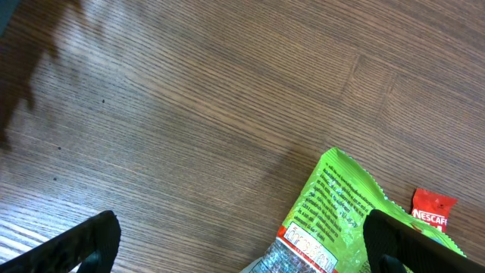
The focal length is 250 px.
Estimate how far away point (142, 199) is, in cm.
18.1
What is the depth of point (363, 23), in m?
0.202
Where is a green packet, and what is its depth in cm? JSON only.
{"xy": [320, 231], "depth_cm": 16.7}
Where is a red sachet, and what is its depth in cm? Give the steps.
Pixel: (432, 204)
Opposite edges: (413, 201), (448, 214)
Span in pixels = √((448 − 413)² + (214 − 201)²) = 37 px
Real span ≈ 3.2 cm
Depth = focal length × real span / span in pixels = 250 × 3.2 / 37 = 21.6 cm
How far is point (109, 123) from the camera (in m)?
0.178
